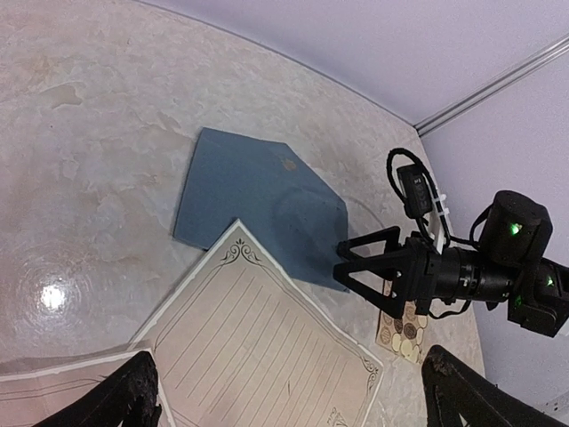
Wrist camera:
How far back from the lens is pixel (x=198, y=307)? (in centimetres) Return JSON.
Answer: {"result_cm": 24.5}
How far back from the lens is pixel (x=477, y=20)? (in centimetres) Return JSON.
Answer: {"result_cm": 46.1}
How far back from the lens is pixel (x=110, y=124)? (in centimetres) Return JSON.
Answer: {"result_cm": 25.0}
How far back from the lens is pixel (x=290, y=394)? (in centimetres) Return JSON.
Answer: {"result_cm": 26.3}
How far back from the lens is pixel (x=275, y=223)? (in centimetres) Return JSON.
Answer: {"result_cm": 33.3}
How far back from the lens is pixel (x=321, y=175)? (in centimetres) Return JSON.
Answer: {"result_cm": 41.8}
